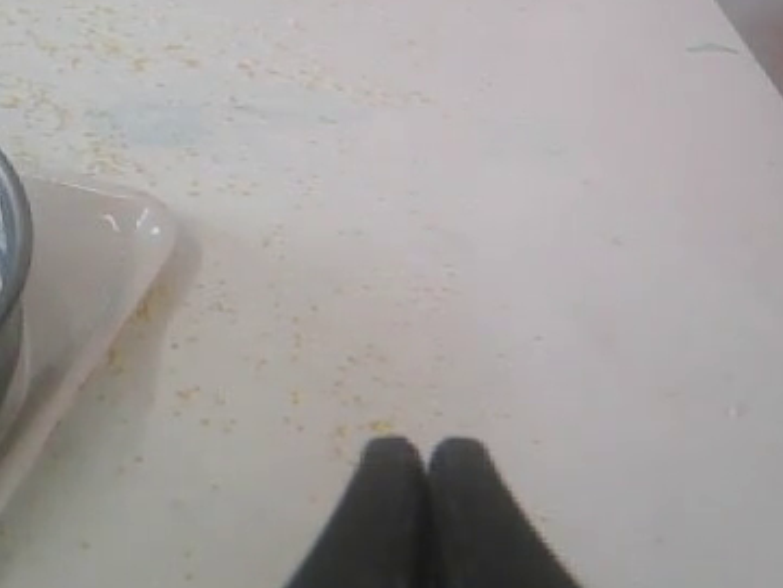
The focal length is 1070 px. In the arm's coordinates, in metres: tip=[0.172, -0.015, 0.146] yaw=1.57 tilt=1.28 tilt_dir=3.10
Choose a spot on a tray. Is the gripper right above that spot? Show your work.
Tray: pixel (116, 250)
Spot straight below the gripper: below the picture
Offset right in the picture ≈ -0.082 m
Offset up in the picture ≈ 0.233 m
Picture right, in the arm's axes = (cos(yaw), sin(yaw)) = (cos(1.57), sin(1.57)) = (0.001, 1.000)
Picture up, in the arm's axes = (-sin(yaw), cos(yaw)) = (-1.000, 0.001)
Move = offset right · picture right + offset up · picture up = -0.082 · (0.001, 1.000) + 0.233 · (-1.000, 0.001) = (-0.233, -0.082) m
Target = tip + move = (0.172, -0.015) + (-0.233, -0.082) = (-0.061, -0.097) m
Length of the move = √((-0.233)² + (-0.082)²) = 0.247 m
Lined up (within 0.02 m)? 0.247 ≥ 0.02, so no
